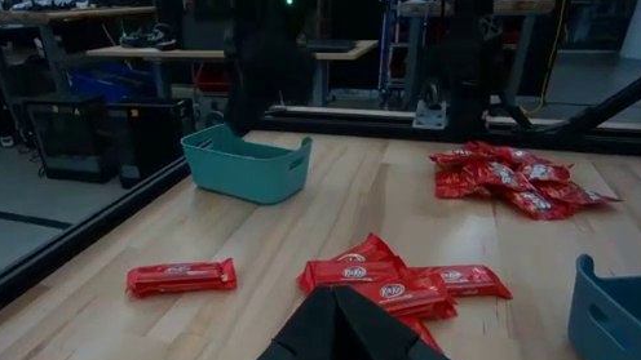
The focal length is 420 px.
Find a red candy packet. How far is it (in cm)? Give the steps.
Location: (198, 275)
Opposite edges: (126, 282), (234, 273)
Span in pixels = √((234 - 126)² + (282 - 273)²) = 108 px
Physical span ≈ 8.9 cm
Depth = focal length · physical span / span in pixels = 420 · 8.9 / 108 = 34.6 cm
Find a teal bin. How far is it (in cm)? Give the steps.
Location: (255, 172)
Opposite edges: (185, 156), (307, 174)
Span in pixels = √((307 - 185)² + (174 - 156)²) = 123 px
Physical span ≈ 14.9 cm
Depth = focal length · physical span / span in pixels = 420 · 14.9 / 123 = 50.9 cm
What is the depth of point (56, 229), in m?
2.163
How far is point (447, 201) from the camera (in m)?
0.483
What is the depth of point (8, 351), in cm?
29.5
